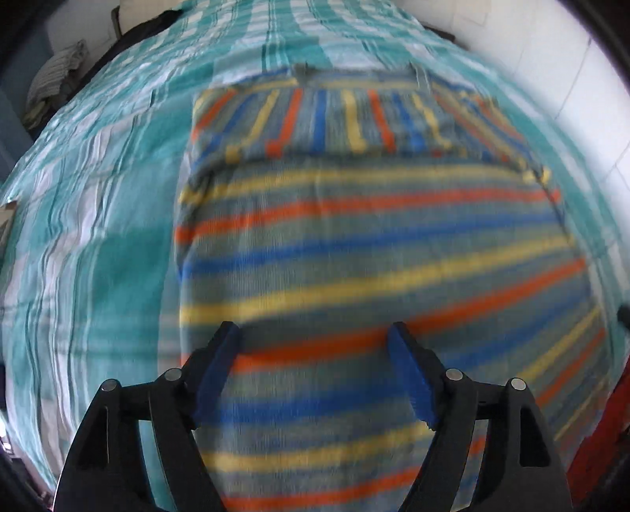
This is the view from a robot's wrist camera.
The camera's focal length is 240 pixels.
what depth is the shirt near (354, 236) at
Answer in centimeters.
14.2
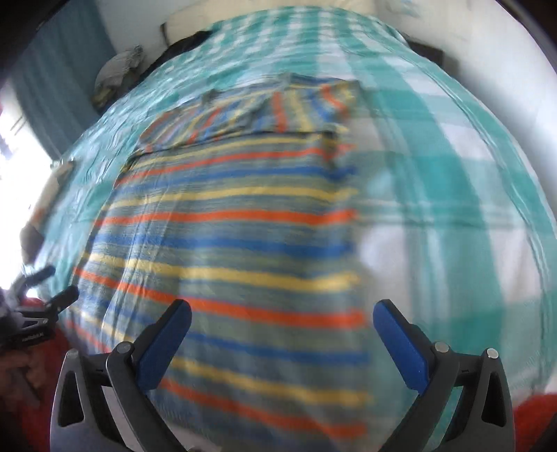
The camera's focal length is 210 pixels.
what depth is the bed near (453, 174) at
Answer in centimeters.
17.0
